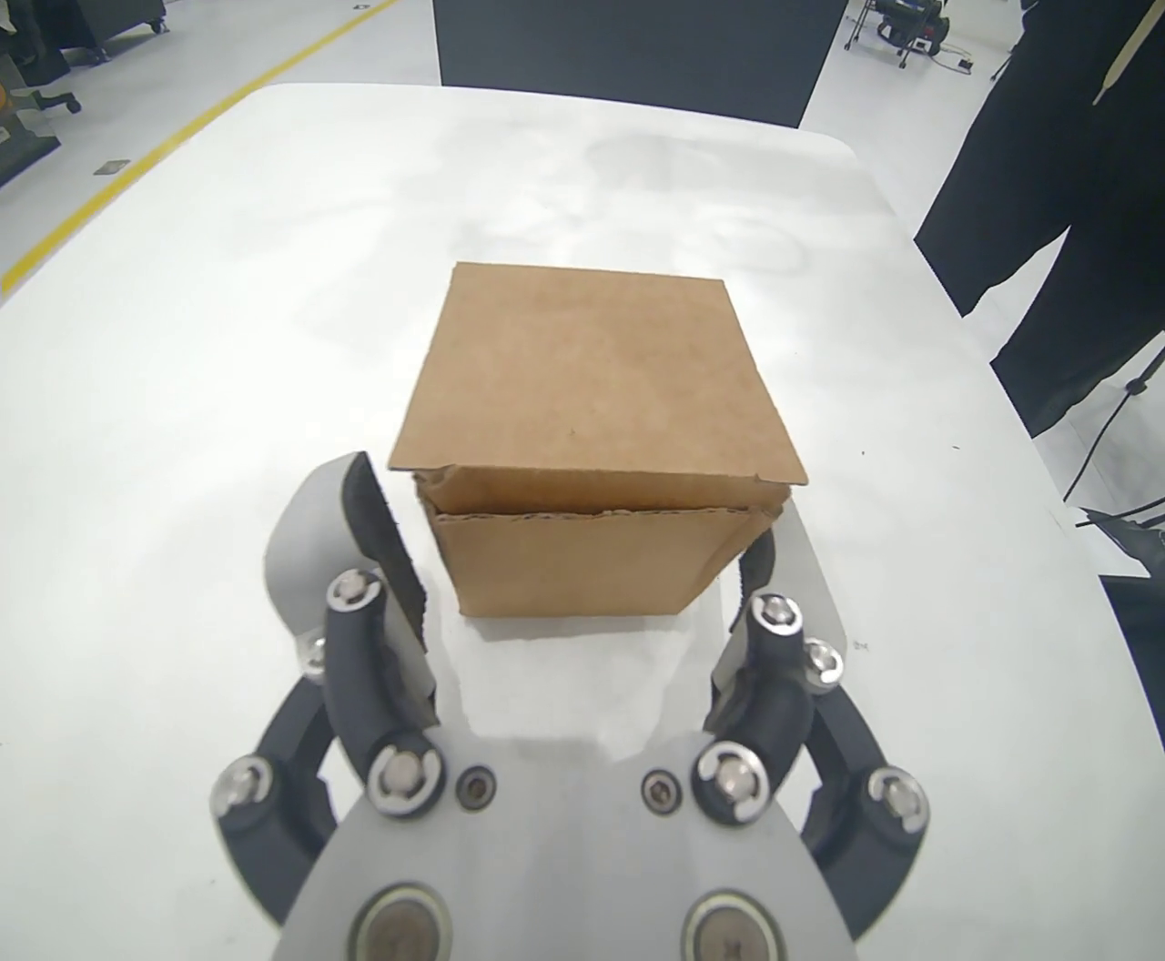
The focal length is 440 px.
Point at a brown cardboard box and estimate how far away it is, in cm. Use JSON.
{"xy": [592, 441], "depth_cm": 8.5}
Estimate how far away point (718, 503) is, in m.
0.089
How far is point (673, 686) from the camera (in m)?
0.146
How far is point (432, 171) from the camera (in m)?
0.318
